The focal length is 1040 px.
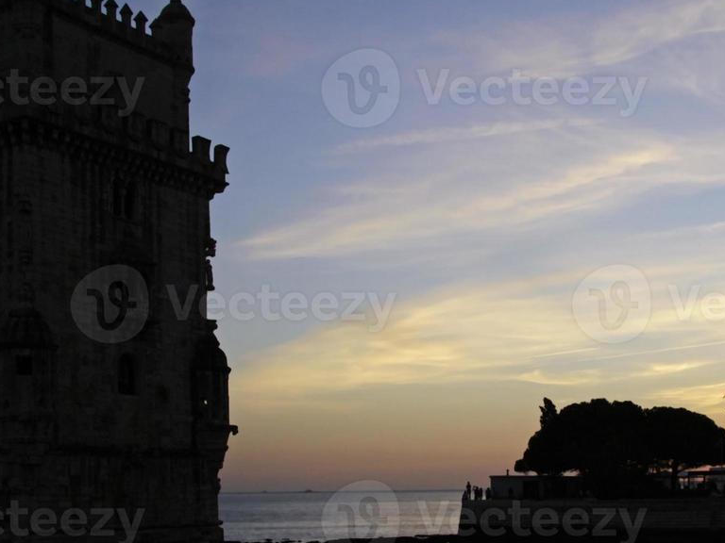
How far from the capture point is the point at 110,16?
149 feet

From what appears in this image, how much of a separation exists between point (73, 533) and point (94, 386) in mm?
5733

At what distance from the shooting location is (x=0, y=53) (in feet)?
138

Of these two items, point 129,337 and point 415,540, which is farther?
point 415,540

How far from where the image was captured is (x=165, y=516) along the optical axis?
43.7 m

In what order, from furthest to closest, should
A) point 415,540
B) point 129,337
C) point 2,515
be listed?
point 415,540 → point 129,337 → point 2,515

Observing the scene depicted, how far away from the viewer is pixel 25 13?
41867 mm

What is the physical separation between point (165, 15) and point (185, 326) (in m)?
14.6

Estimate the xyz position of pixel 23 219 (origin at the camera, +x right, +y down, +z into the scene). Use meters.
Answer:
(-12.58, -1.90, 39.95)

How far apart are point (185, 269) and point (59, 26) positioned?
36.3ft

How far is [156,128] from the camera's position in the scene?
45593mm

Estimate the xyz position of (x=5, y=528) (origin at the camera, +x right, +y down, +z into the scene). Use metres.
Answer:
(-12.42, 8.99, 36.81)

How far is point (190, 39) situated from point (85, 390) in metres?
17.9

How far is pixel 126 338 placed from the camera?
43237 millimetres

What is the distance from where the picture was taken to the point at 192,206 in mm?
47329

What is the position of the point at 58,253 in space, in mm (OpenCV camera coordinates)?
(-11583, -659, 40847)

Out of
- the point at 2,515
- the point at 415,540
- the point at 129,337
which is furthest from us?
the point at 415,540

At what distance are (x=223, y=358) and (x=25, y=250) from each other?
10591 millimetres

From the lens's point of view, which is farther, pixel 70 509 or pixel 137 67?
pixel 137 67

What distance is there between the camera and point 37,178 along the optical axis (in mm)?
40523

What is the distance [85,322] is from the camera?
136 ft

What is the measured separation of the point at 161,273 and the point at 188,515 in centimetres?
1042
